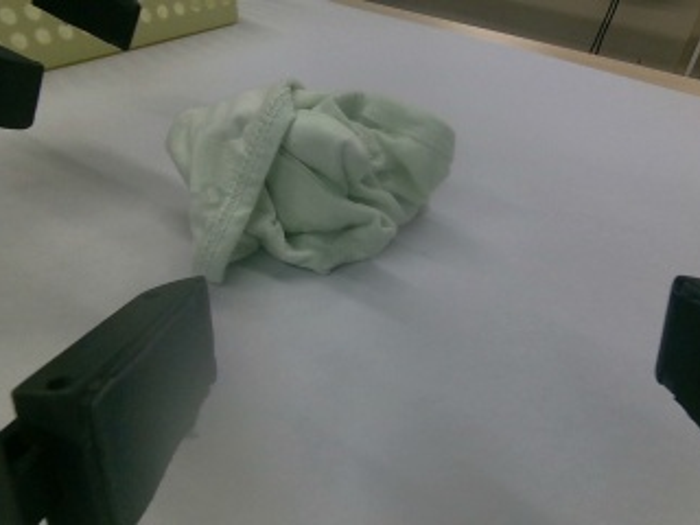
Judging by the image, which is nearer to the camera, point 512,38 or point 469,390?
point 469,390

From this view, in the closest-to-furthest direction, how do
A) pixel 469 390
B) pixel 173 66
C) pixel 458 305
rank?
pixel 469 390, pixel 458 305, pixel 173 66

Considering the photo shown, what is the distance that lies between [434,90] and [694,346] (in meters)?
0.282

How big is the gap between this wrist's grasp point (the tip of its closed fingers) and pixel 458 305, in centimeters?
6.7

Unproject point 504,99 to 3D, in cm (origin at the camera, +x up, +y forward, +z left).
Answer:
(11.1, 31.4, -10.5)

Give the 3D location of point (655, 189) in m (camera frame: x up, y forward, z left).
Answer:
(0.038, 0.230, -0.157)

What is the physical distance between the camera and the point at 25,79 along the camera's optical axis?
168 millimetres

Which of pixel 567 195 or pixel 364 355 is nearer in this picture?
pixel 364 355

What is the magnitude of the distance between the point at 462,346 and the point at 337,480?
0.197ft

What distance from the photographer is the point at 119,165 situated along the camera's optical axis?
0.260m

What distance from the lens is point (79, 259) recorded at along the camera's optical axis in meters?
0.203

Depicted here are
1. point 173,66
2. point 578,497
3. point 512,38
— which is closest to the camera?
point 578,497

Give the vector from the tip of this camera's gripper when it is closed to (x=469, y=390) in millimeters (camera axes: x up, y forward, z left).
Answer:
(-34, 37, -19)

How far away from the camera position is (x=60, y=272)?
0.198 m

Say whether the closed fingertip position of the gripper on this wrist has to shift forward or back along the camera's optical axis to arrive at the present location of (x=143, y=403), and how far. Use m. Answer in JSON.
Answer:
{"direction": "back", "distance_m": 0.041}

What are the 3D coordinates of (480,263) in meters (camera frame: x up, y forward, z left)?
(0.000, 0.190, -0.053)

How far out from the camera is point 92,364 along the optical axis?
2.56 inches

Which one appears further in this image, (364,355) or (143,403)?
(364,355)

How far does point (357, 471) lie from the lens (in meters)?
0.131

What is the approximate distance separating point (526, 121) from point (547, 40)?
128.2cm

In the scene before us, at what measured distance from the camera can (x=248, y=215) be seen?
0.180 m

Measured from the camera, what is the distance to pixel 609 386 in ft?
0.484

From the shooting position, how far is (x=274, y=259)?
0.198 m

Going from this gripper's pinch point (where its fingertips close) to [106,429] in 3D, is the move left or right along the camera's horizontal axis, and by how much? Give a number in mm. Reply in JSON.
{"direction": "left", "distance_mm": 49}

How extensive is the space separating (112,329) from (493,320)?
12.9 centimetres

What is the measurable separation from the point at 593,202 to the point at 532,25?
4.494 ft
